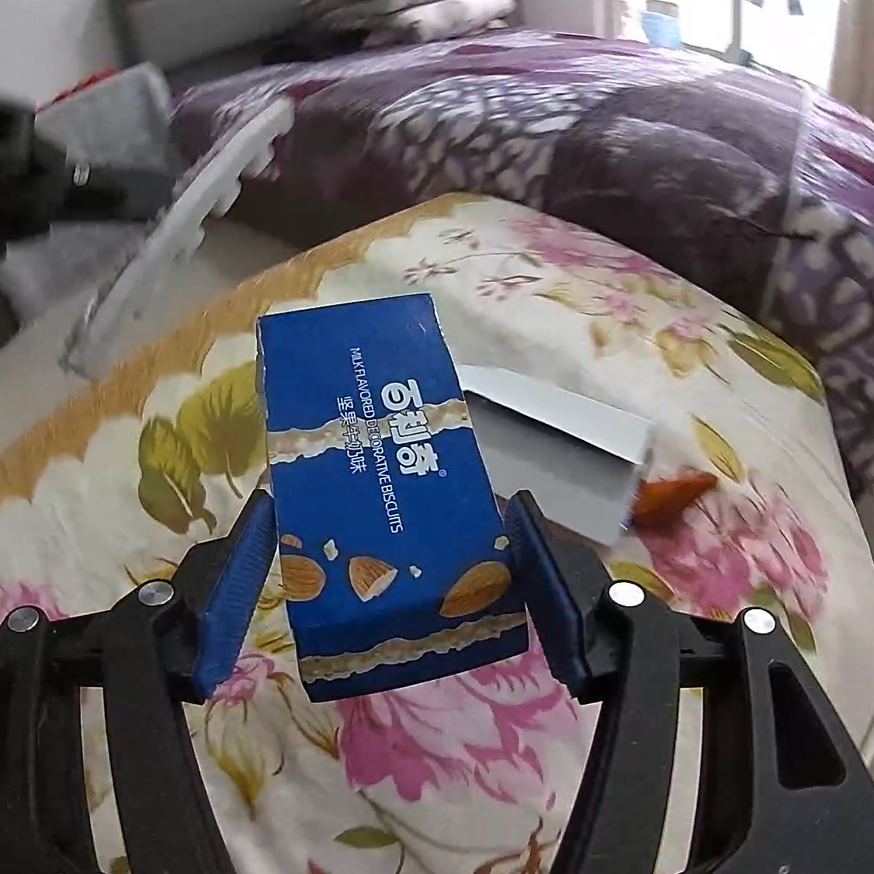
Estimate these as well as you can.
The span of the blue biscuit box from edge to edge is 5.3cm.
Between the blue biscuit box and the floral blanket at column 448, row 782, the more distant from the lens is the floral blanket.
The distance of the blue biscuit box at column 396, row 561 from the floral blanket at column 448, row 782 is about 14.5cm.
